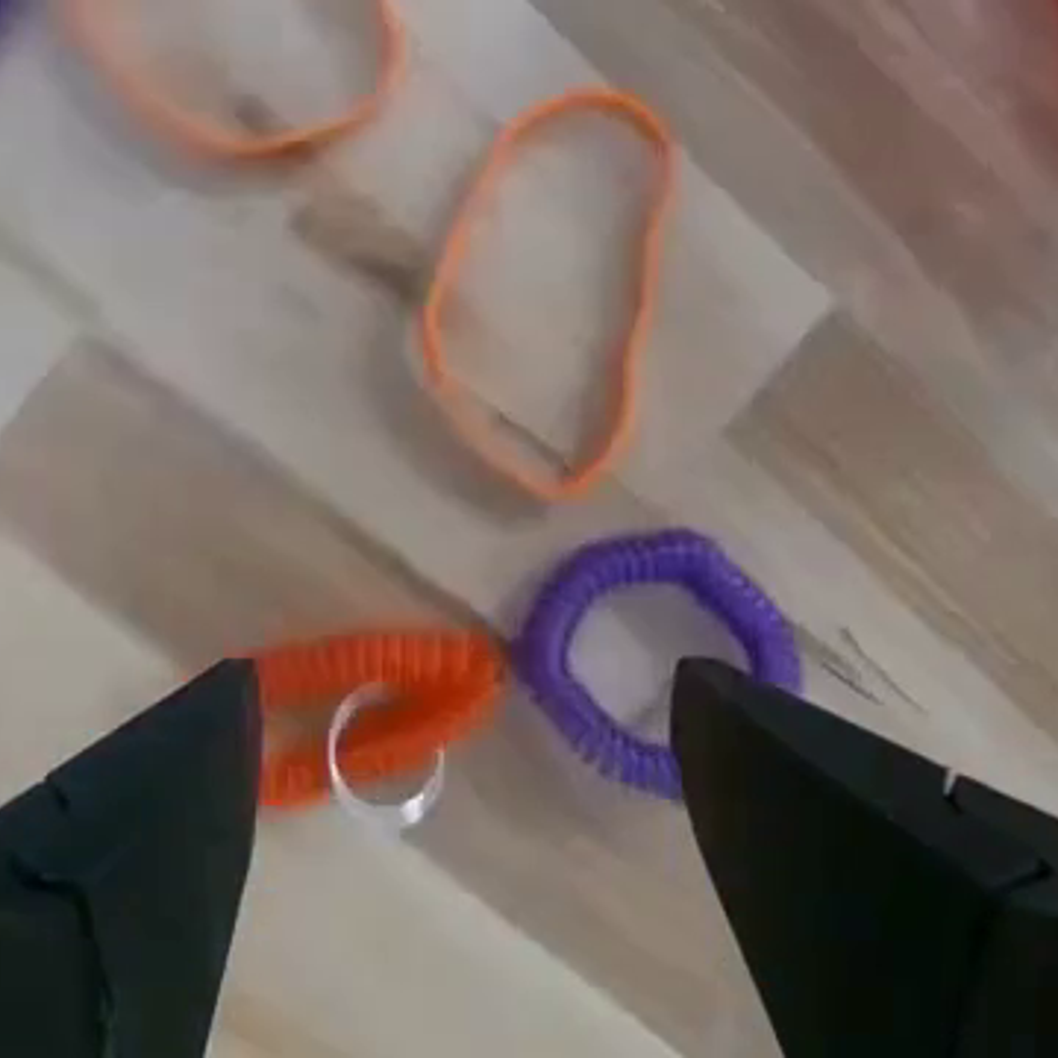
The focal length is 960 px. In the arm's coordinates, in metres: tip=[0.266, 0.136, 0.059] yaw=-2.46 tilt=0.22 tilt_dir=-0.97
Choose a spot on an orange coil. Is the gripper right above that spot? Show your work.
Orange coil: pixel (374, 706)
Spot straight below the gripper: (446, 570)
Error right in the image: about -0.015 m
Error up in the image: about -0.024 m
Image right, in the arm's axes = (cos(yaw), sin(yaw)) = (cos(-2.46), sin(-2.46)) = (-0.777, -0.630)
Image up, in the arm's axes = (-sin(yaw), cos(yaw)) = (0.630, -0.777)
Move = error right * image right + error up * image up = -0.015 * (-0.777, -0.630) + (-0.024) * (0.630, -0.777) = (-0.003, 0.028) m
Target = tip + move = (0.266, 0.136) + (-0.003, 0.028) = (0.263, 0.164) m
Length of the move = sqrt((-0.003)^2 + 0.028^2) = 0.028 m
Lined up (within 0.02 m)? 0.028 >= 0.02, so no
